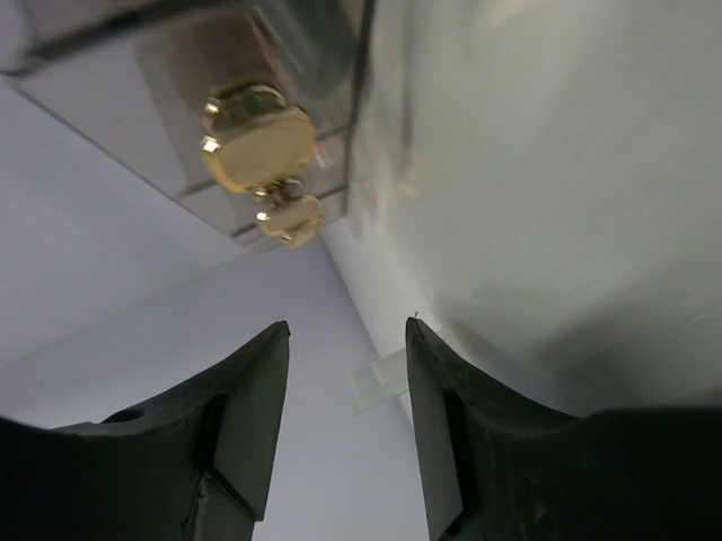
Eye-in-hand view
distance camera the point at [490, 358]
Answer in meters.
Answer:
0.125 m.
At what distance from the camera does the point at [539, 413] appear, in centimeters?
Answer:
7.3 cm.
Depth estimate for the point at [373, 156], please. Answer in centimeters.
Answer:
15.7 cm.
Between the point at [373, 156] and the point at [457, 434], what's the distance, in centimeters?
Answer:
11.1 cm.
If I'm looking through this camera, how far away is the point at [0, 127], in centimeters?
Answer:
40.3 cm.
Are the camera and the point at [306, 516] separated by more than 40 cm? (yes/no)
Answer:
Yes.
